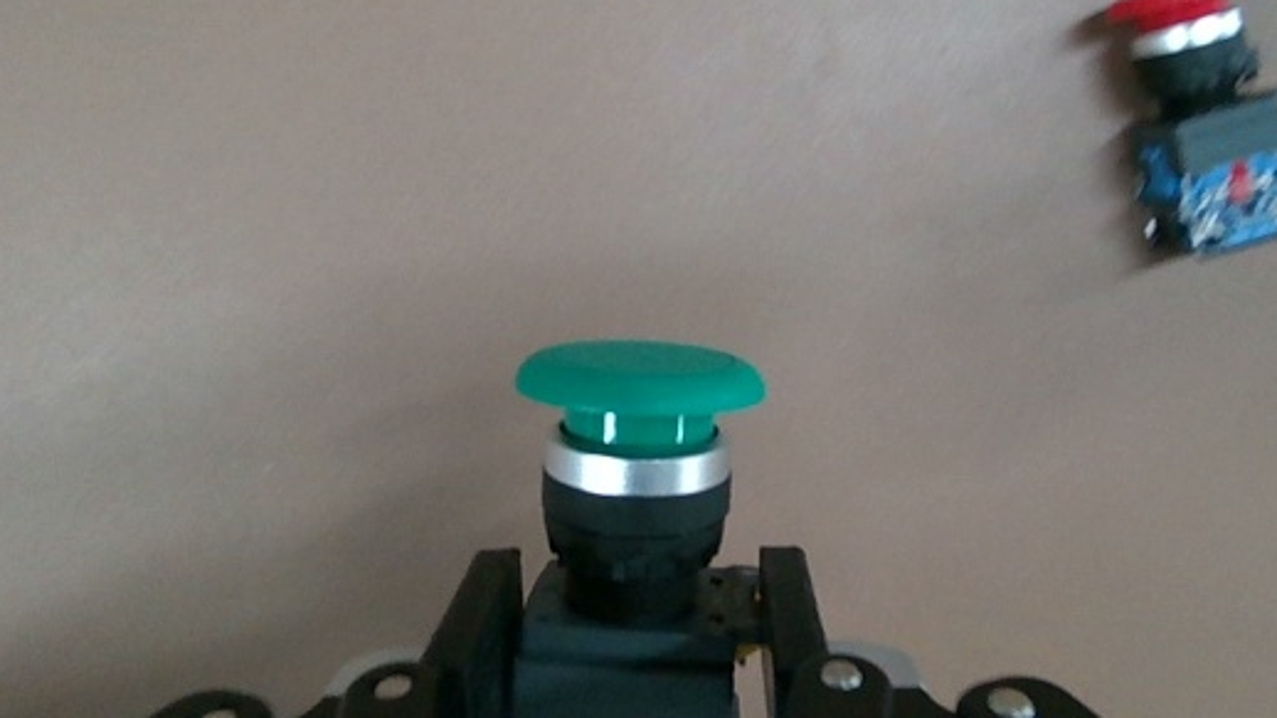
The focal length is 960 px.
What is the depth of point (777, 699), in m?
0.123
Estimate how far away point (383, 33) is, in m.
0.280
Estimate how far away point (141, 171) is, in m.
0.280
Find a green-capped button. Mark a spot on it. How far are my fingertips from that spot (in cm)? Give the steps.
Where the fingertips would meet: at (638, 598), depth ≈ 16.4 cm
Green-capped button: at (632, 396), depth ≈ 13.4 cm
Forward = object depth - fingertip depth = 13.4 - 16.4 = -3.0 cm
Right of the fingertips ≈ 0.1 cm
Down from the fingertips ≈ -3.9 cm
Distance = sqrt(forward^2 + right^2 + down^2) = sqrt((-3.0)^2 + 0.1^2 + (-3.9)^2) = 4.9 cm
